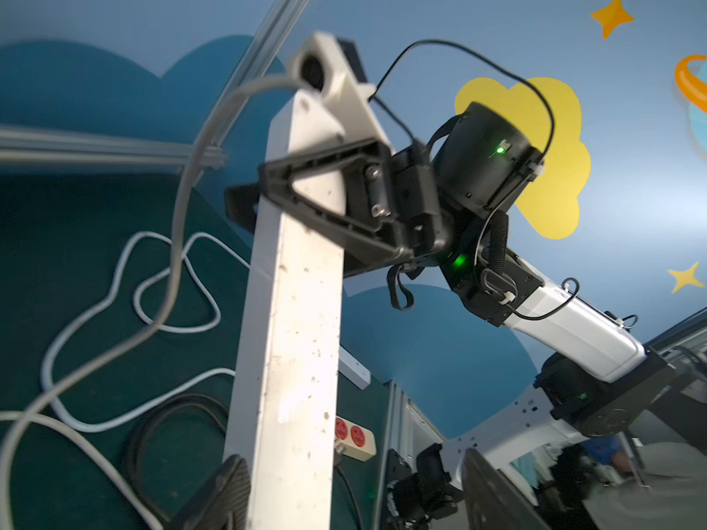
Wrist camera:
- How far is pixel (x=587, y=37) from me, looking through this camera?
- Around 53.3 centimetres.
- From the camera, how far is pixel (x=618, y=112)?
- Around 55.3 centimetres.
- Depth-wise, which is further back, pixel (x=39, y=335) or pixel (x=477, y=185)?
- Pixel (x=39, y=335).
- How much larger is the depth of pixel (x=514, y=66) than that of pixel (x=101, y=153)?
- Around 10.8 centimetres.
